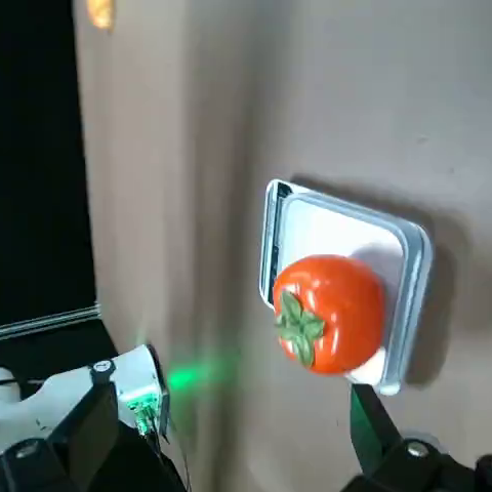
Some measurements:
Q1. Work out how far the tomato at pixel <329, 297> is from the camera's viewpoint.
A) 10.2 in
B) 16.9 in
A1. A)

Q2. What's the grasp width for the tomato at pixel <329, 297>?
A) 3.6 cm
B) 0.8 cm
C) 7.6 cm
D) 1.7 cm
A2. C)

